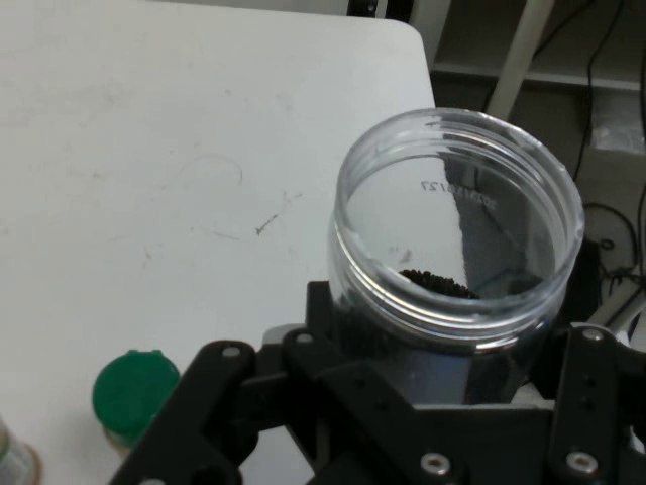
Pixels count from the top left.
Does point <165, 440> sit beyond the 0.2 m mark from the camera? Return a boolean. false
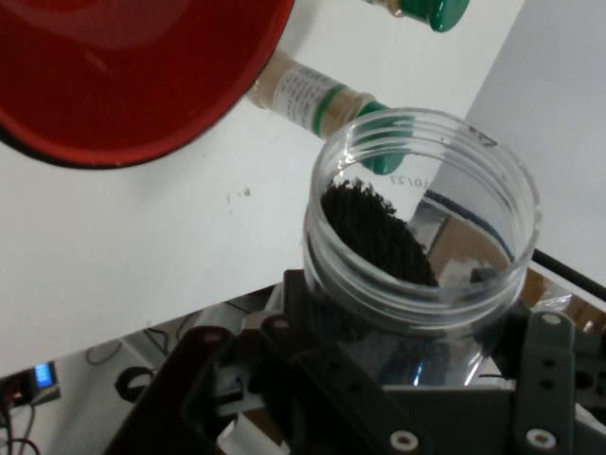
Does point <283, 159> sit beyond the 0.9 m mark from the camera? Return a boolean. false
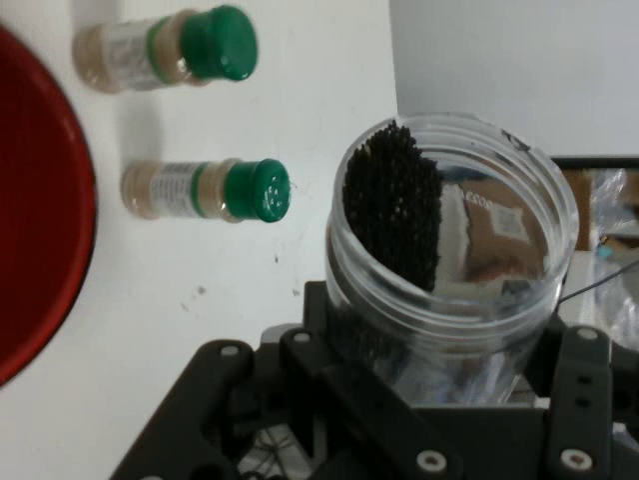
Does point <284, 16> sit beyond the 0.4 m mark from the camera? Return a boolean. true
